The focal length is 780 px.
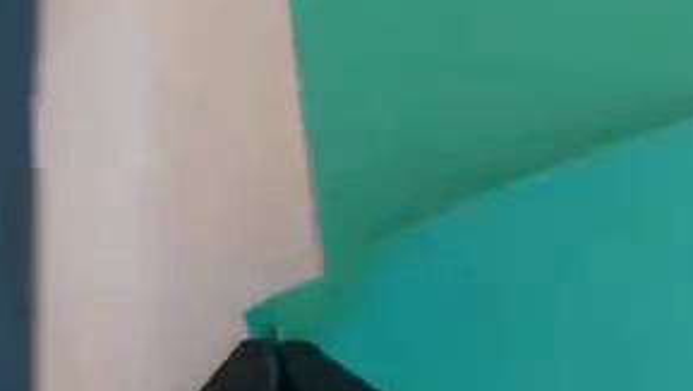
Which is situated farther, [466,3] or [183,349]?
[466,3]

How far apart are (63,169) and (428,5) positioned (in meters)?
0.121

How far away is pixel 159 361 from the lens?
187 mm

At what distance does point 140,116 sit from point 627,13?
0.527ft

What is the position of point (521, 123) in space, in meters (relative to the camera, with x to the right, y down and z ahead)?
(0.050, -0.021, 0.245)

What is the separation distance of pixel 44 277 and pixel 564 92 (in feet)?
0.537

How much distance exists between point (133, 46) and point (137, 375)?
0.091 meters

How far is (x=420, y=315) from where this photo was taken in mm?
209

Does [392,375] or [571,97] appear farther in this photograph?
[571,97]

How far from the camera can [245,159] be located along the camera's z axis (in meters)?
0.213

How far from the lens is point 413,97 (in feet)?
0.777

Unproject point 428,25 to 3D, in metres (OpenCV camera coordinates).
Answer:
(0.023, -0.051, 0.247)

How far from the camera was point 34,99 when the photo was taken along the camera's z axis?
0.654 feet

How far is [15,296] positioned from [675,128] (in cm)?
19.6

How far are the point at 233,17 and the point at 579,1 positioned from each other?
0.370 ft

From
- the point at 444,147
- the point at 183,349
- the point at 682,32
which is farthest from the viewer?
the point at 682,32

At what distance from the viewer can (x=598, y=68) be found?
261mm

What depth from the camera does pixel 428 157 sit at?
231 mm

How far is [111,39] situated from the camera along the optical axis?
0.212 metres

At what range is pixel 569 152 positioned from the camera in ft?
0.809

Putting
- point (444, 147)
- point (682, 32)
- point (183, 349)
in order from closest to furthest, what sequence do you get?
point (183, 349)
point (444, 147)
point (682, 32)

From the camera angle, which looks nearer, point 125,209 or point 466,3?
point 125,209

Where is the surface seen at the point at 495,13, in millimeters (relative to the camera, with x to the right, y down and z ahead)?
(44, -55, 257)
